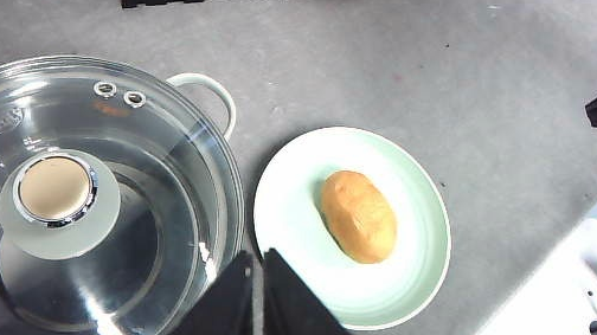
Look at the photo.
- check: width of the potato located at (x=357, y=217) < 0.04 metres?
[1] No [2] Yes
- 1
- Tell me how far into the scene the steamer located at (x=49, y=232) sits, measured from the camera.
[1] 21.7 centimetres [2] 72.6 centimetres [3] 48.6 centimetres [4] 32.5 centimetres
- 4
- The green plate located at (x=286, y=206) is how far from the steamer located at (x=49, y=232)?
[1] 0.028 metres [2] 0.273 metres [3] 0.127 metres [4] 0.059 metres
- 2
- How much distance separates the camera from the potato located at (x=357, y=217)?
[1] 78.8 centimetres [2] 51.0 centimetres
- 2
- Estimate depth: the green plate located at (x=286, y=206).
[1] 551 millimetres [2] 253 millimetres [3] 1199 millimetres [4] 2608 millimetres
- 1
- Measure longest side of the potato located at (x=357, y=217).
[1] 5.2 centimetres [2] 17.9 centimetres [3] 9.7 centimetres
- 3
